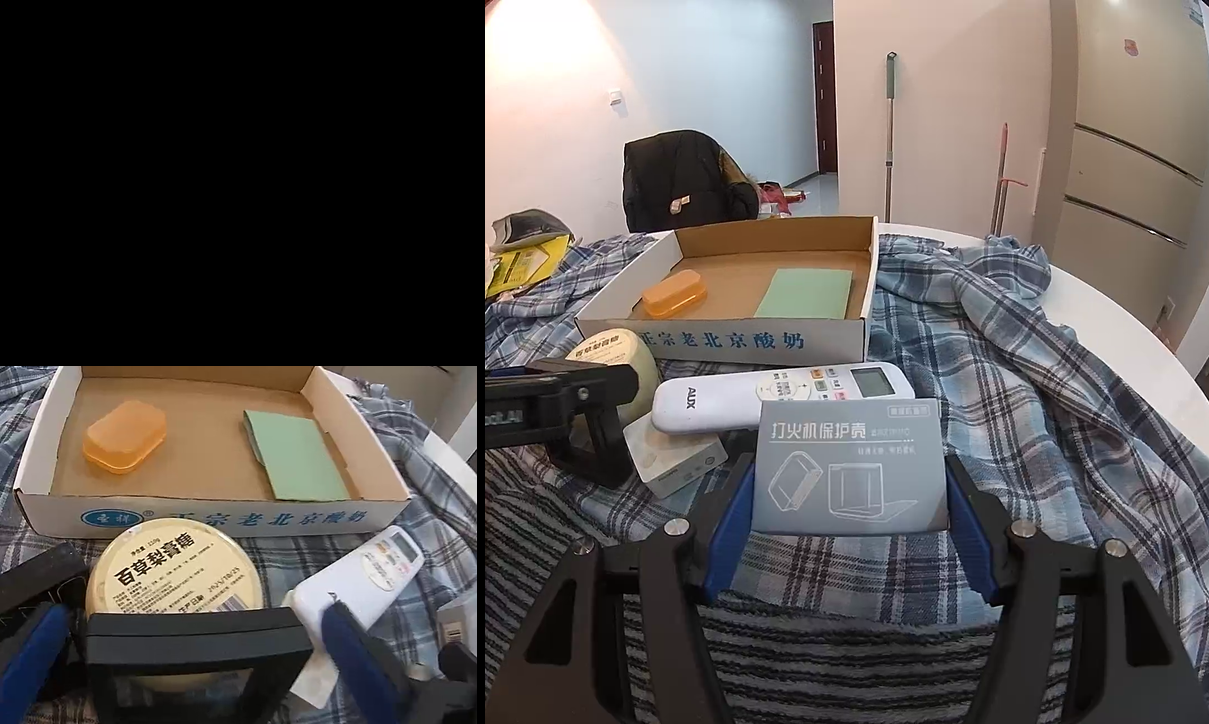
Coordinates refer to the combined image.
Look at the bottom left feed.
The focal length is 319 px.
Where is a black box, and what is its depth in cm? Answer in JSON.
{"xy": [18, 600], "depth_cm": 11.3}
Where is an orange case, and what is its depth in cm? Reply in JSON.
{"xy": [125, 437], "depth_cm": 20.0}
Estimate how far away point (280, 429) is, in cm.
24.9
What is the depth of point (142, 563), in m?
0.120
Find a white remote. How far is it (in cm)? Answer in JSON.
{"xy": [360, 584], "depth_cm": 15.0}
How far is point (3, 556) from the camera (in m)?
0.154
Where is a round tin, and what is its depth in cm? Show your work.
Pixel: (176, 574)
Edges: (94, 567), (252, 564)
Apparent span = √((252 − 94)² + (567 − 564)²) = 158 px
Actual span ≈ 6.3 cm
Depth = focal length × actual span / apparent span = 319 × 6.3 / 158 = 12.7 cm
